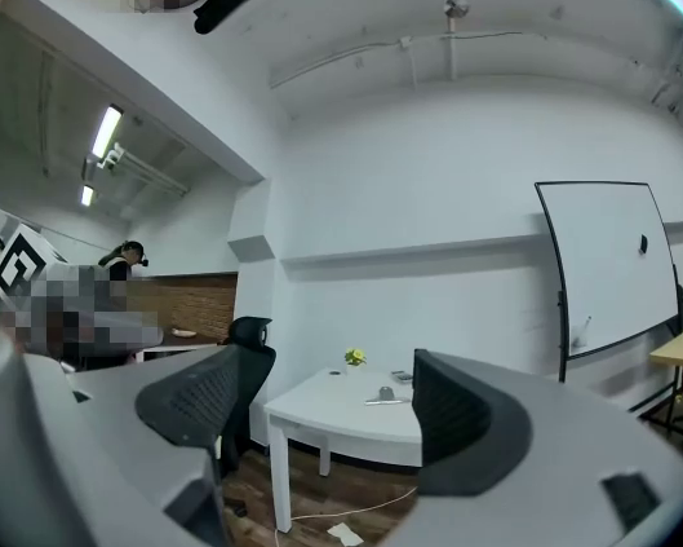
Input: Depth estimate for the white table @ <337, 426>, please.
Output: The depth is 523 mm.
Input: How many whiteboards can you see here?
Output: There is one whiteboard, on the right side of the room.
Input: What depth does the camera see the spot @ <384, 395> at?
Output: Its depth is about 710 mm.
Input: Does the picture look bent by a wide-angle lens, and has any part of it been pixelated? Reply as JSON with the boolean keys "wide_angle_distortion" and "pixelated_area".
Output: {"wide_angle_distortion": true, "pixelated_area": true}
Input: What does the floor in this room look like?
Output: The floor has a brown, wood-look finish.
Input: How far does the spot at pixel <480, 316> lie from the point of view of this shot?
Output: About 1025 mm.
